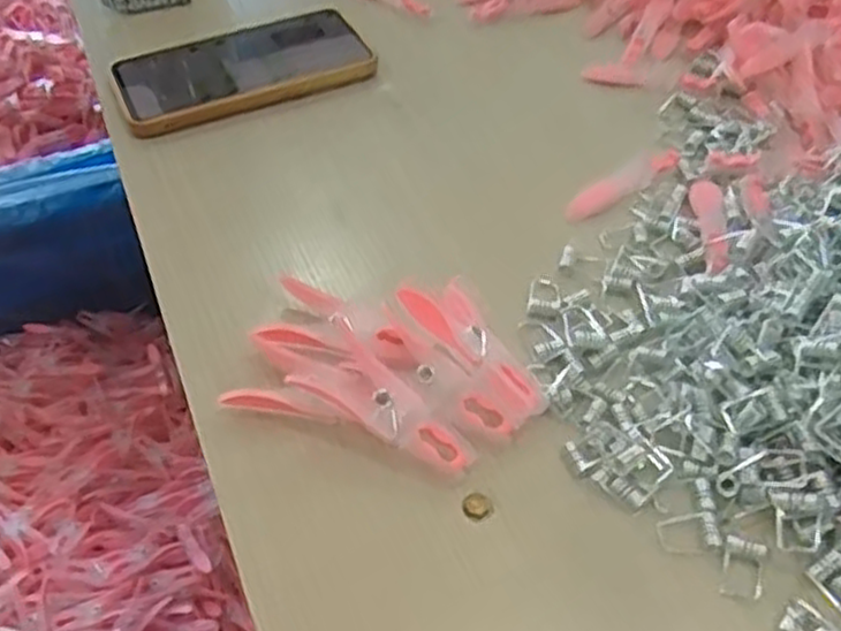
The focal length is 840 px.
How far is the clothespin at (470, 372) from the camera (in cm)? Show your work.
Edges: (404, 285), (517, 432)
Physical size parallel to the image plane ≈ 8.0 cm
Size in pixels = √((517 - 404)² + (432 - 285)²) = 185 px
Distance = focal length · physical size / size in pixels = 840 · 8.0 / 185 = 36.3 cm
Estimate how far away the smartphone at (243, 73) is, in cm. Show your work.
Edges: (120, 105), (366, 43)
Physical size parallel to the image plane ≈ 15.8 cm
Size in pixels = √((366 - 120)² + (105 - 43)²) = 254 px
Distance = focal length · physical size / size in pixels = 840 · 15.8 / 254 = 52.3 cm
